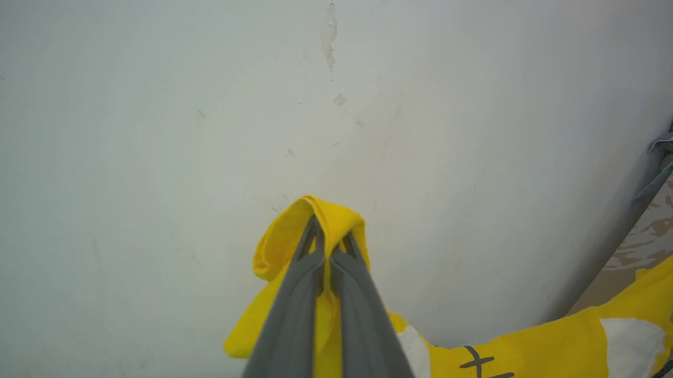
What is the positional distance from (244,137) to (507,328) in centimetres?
81.9

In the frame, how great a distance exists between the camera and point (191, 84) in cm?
30.4

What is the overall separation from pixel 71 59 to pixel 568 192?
850mm

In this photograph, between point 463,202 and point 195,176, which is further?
point 463,202

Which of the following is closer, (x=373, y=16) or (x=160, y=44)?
(x=160, y=44)

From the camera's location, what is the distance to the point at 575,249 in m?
0.631

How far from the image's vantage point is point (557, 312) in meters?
0.728

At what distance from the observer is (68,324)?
15.00 inches

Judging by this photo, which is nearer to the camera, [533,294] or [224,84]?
[224,84]

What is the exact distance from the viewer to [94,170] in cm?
30.9

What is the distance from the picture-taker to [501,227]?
0.523 metres

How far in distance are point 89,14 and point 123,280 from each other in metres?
0.348

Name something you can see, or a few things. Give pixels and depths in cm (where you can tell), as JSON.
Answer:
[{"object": "wall", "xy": [210, 131], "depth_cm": 32.7}, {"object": "garment", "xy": [291, 244]}]

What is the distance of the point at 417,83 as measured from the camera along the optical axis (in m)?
0.380

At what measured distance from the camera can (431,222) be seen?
471 mm

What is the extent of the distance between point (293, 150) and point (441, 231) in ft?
1.046

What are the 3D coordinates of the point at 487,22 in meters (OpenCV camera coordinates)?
(0.226, -0.238, 0.371)

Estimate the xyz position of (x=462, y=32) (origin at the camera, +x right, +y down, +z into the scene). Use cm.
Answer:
(18.5, -21.9, 36.6)
